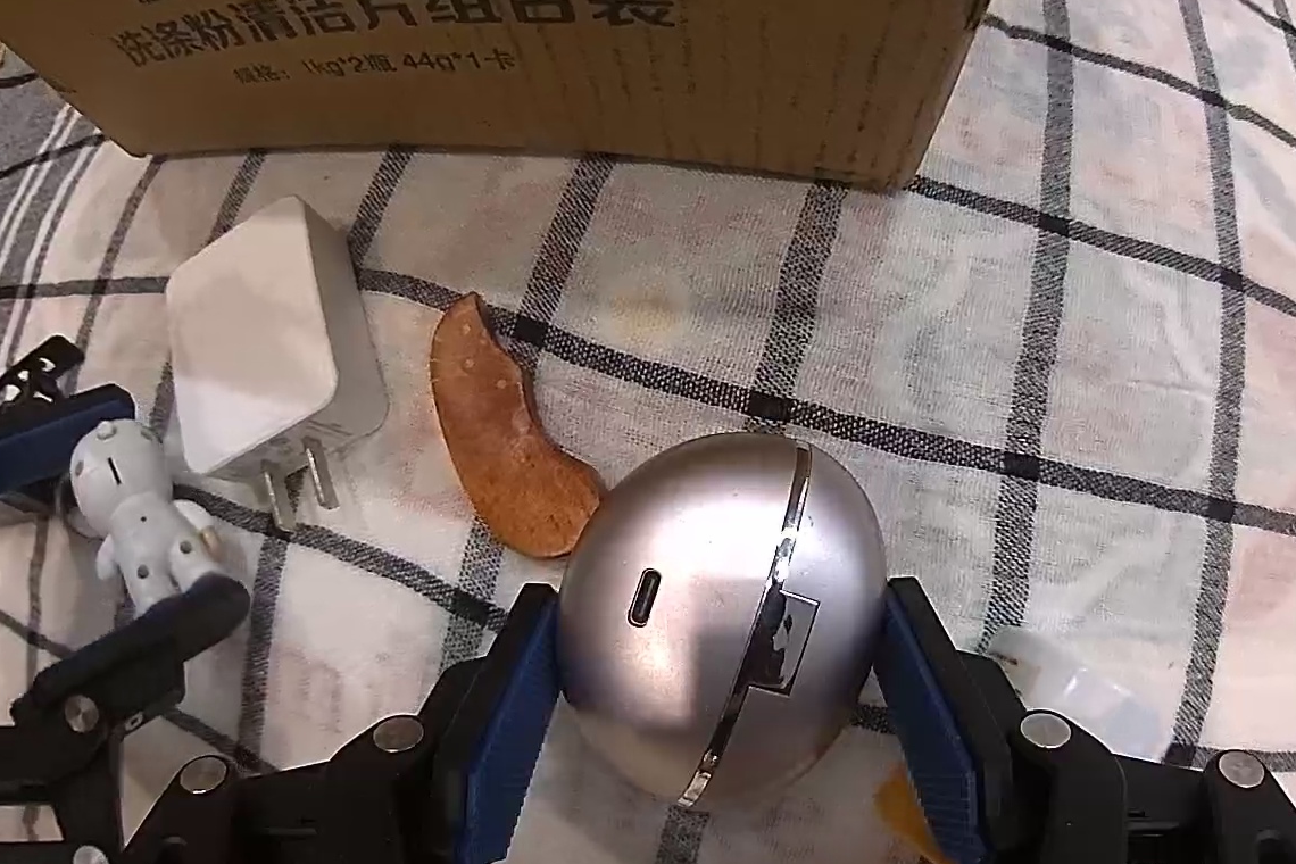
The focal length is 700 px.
- Someone directly in front of the camera, looking back at it, wants to face the white charger. Should they turn right or left?
- right
- Cropping in from just one edge, from which edge, top or bottom, would the silver egg-shaped gadget survive longer than the white charger?
- top
- Which side of the white charger, right or left from the camera's view, is nearer to the silver egg-shaped gadget for a hand to reach in?
- right
